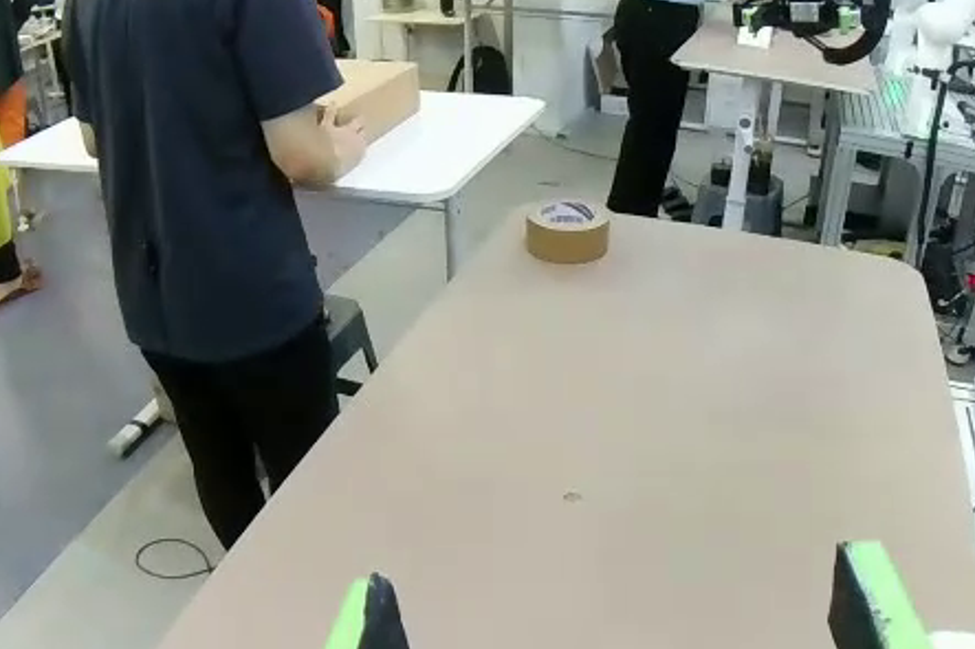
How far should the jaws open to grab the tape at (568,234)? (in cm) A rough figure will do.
10 centimeters
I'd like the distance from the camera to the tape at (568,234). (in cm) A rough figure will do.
99 centimeters
